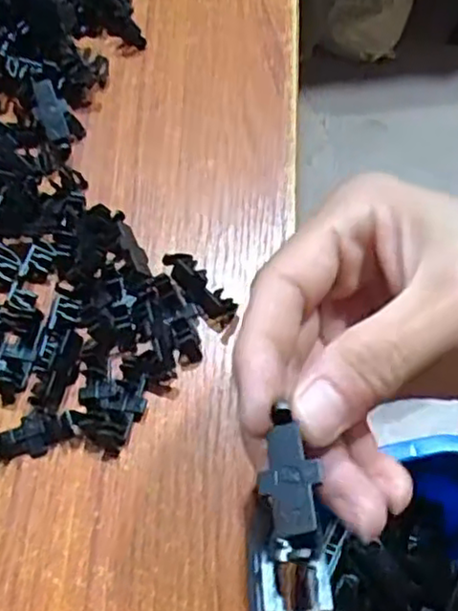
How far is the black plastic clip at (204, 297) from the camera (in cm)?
25.4
